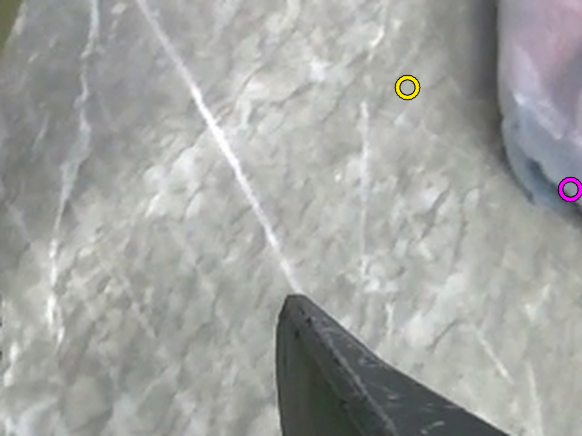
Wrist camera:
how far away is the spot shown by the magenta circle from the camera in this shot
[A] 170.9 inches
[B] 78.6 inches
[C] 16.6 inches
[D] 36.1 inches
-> [C] 16.6 inches
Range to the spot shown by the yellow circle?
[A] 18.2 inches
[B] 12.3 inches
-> [A] 18.2 inches
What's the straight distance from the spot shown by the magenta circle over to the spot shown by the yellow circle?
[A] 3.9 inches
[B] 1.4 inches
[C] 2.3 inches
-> [A] 3.9 inches
